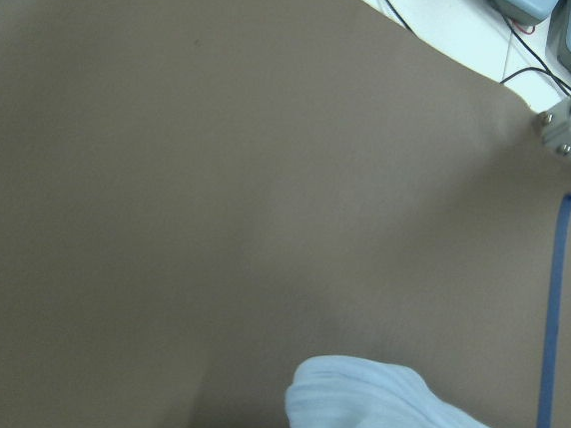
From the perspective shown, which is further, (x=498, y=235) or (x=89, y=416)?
(x=498, y=235)

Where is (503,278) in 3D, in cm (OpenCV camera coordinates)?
(13.8, 4.1, 29.7)

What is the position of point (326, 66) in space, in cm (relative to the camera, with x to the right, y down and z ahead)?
(2.7, -9.8, 30.9)

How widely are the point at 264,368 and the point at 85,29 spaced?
0.203 meters

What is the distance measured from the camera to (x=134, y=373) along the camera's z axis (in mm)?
198

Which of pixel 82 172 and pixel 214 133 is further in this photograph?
pixel 214 133

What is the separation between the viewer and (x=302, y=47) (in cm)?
30.7

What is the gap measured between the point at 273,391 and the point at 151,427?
0.184 ft

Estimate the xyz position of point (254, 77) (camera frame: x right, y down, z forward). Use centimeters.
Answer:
(-1.9, -8.3, 28.3)

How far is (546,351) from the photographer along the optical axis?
0.287m

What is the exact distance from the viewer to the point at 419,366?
0.250m

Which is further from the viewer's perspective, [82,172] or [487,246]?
[487,246]

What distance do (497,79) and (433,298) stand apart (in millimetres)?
386

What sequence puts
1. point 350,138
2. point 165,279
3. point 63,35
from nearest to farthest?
point 165,279 → point 63,35 → point 350,138

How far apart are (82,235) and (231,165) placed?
0.085 metres

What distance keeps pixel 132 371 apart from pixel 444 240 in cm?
19.6

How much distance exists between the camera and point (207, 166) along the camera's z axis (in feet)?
0.815

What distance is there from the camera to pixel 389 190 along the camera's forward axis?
0.289m

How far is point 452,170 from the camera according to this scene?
317 mm

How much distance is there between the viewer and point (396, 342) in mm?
250

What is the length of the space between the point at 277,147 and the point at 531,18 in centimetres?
49.4

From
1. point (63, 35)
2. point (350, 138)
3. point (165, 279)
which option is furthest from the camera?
point (350, 138)

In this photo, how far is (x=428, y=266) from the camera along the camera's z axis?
27.8 centimetres
